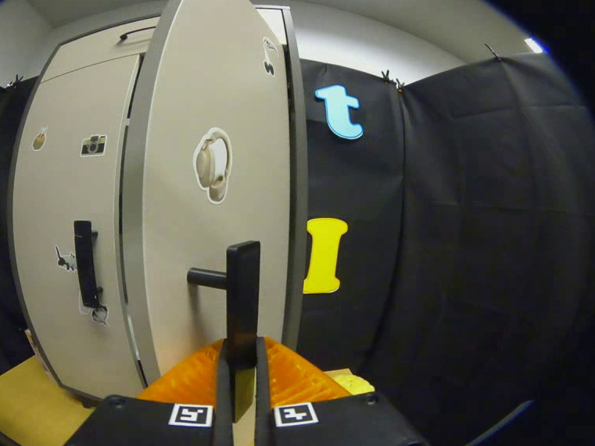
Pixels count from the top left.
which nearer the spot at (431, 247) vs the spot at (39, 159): the spot at (39, 159)
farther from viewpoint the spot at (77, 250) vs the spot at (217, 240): the spot at (77, 250)
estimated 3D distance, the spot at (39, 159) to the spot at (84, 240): 21.5 cm
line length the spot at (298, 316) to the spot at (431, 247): 78.3 cm
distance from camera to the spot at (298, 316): 32.7 cm
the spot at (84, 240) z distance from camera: 24.3 cm
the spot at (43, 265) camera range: 24.6 cm
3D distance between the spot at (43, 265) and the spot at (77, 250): 12.8 cm
